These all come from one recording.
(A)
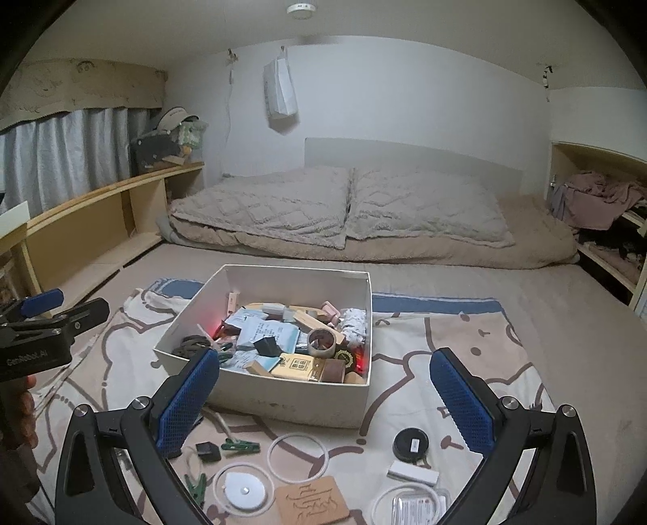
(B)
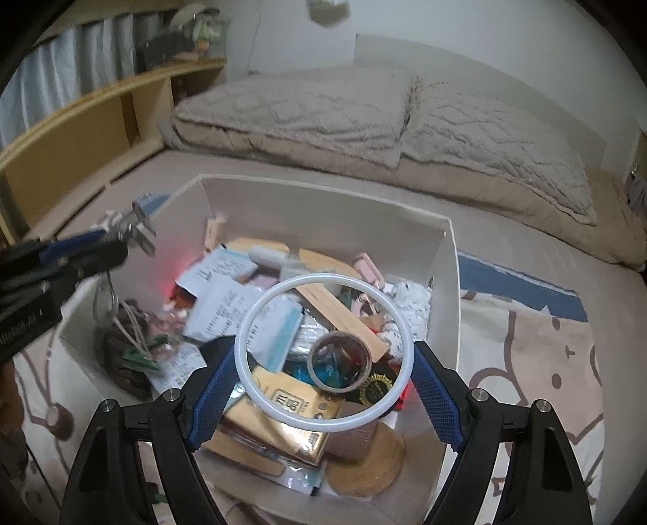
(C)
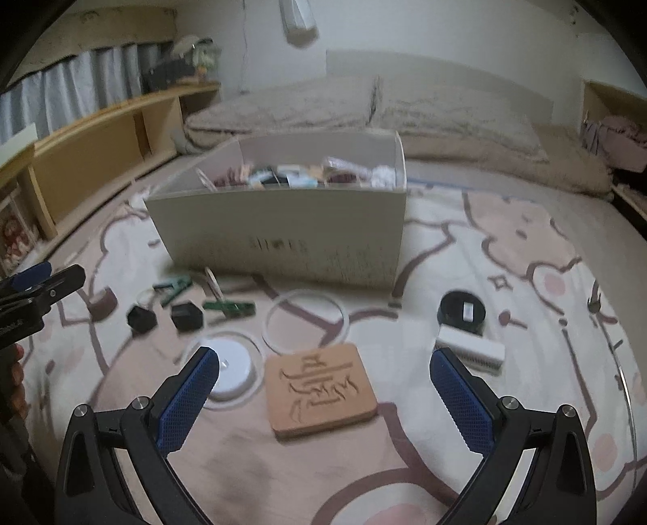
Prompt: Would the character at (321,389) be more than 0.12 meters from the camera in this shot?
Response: Yes.

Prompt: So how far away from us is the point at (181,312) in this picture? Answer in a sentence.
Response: Along the camera's viewing axis, the point at (181,312) is 0.207 meters out.

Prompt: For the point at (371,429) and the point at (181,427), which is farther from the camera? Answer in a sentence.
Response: Of the point at (371,429) and the point at (181,427), the one farther from the camera is the point at (371,429).

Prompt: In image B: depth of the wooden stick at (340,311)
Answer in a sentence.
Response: The wooden stick at (340,311) appears at a camera distance of 0.202 meters.

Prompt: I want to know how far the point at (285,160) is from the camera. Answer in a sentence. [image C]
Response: From the look of it, the point at (285,160) is 0.431 meters from the camera.

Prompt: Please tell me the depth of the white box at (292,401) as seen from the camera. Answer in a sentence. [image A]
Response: The white box at (292,401) has a depth from the camera of 0.281 meters.

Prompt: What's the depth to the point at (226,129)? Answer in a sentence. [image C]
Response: The point at (226,129) is at a depth of 0.724 meters.

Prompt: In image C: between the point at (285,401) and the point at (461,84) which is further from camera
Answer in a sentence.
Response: From the camera's viewpoint, the farther of the point at (285,401) and the point at (461,84) is the point at (461,84).

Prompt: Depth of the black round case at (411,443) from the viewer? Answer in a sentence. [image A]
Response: From where the picture was taken, the black round case at (411,443) is about 0.263 meters away.

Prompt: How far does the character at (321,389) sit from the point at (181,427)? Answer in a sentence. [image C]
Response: The real-world distance between the point at (181,427) and the character at (321,389) is approximately 0.110 meters.

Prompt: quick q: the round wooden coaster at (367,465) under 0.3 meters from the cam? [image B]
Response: Yes.

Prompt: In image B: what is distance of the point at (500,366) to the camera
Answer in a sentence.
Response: The z-distance from the camera to the point at (500,366) is 0.230 meters.

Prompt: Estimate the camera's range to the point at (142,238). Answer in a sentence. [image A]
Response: The distance between the camera and the point at (142,238) comes out to 0.882 meters.

